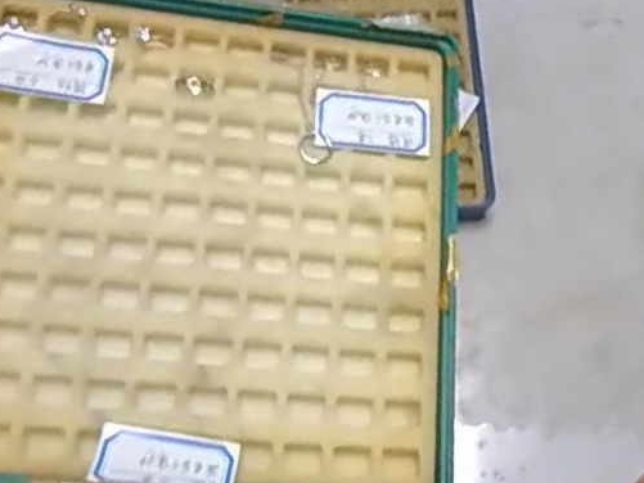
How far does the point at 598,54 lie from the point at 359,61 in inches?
14.41

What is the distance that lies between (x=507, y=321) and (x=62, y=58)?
39.2 centimetres

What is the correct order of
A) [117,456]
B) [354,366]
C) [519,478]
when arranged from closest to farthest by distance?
[117,456] < [354,366] < [519,478]

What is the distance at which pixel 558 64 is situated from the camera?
766 millimetres

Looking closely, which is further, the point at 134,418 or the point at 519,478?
the point at 519,478

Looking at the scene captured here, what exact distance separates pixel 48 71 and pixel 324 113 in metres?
0.151

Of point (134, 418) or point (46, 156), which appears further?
point (46, 156)

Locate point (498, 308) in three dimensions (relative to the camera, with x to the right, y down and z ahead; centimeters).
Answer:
(14.4, 5.6, 67.4)

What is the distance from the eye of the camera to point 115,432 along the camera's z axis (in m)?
0.404

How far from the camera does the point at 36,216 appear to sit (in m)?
0.444

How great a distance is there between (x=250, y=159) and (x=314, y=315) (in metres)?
0.094

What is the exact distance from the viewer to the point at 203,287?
1.452ft

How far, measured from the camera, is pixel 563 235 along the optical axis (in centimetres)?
69.7

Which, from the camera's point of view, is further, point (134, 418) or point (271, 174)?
point (271, 174)

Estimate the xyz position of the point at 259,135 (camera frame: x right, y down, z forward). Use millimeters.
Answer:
(-35, -59, 474)

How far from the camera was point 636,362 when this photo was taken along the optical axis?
2.177 ft

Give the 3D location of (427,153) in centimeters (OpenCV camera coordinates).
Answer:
(6.1, -5.0, 47.6)

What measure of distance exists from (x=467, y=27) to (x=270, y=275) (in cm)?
41.7

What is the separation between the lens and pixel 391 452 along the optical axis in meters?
0.422

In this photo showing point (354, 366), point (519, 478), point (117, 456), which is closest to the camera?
point (117, 456)

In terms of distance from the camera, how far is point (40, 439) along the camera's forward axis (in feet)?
1.336

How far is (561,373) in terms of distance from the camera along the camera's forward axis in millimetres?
660

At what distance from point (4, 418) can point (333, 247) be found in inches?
7.31
